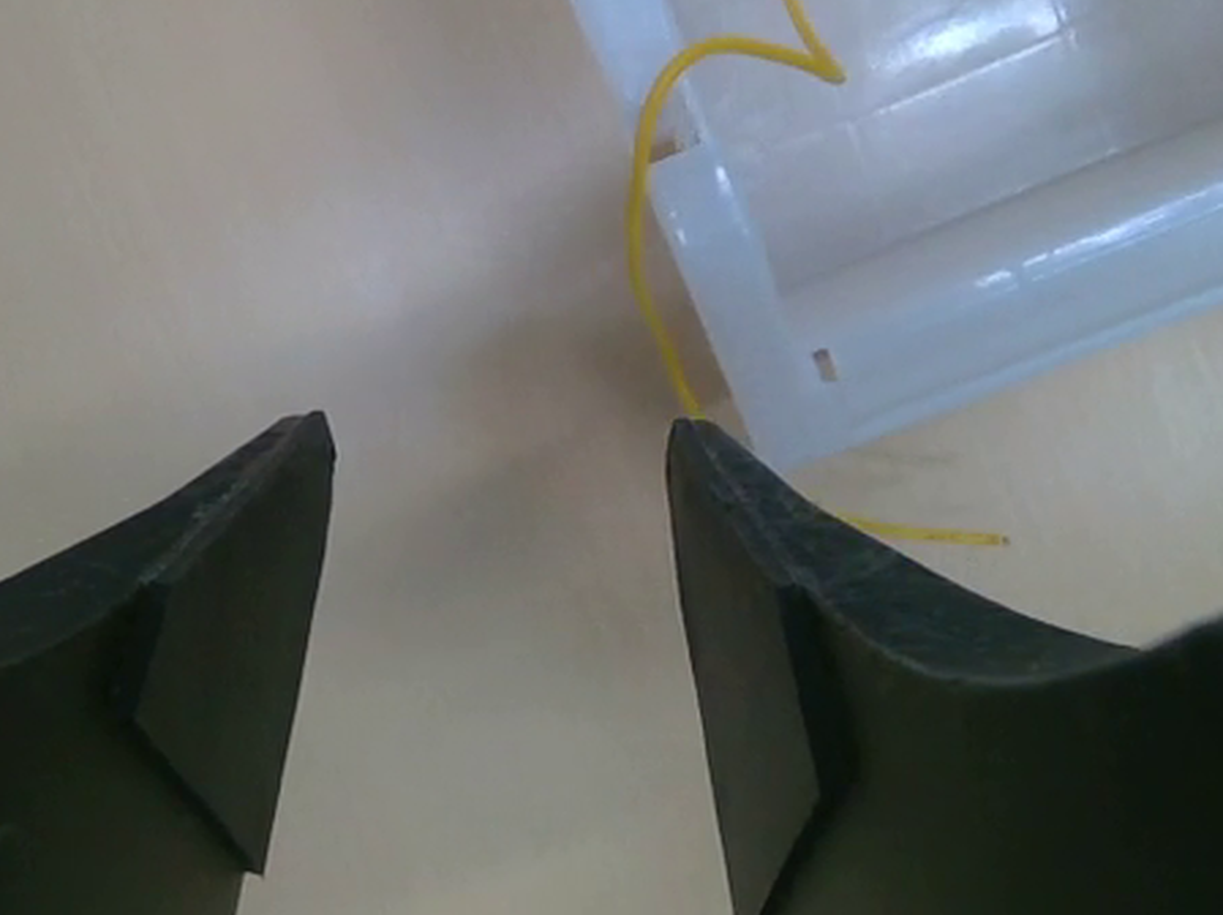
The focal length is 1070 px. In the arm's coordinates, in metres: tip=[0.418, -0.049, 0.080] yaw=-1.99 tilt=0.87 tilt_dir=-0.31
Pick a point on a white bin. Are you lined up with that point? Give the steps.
White bin: pixel (1055, 167)
Where the gripper would land if lowered vertically: (551, 391)
Error right in the picture ~ 0.095 m
Error up in the picture ~ 0.042 m
Picture right, in the arm's axes = (cos(yaw), sin(yaw)) = (cos(-1.99), sin(-1.99)) = (-0.407, -0.913)
Picture up, in the arm's axes = (-sin(yaw), cos(yaw)) = (0.913, -0.407)
Move = error right * picture right + error up * picture up = 0.095 * (-0.407, -0.913) + 0.042 * (0.913, -0.407) = (0.000, -0.104) m
New position = tip + move = (0.418, -0.049) + (0.000, -0.104) = (0.418, -0.153) m
Distance to move = sqrt(0.000**2 + (-0.104)**2) = 0.104 m
Lined up (within 0.02 m)? 0.104 >= 0.02, so no
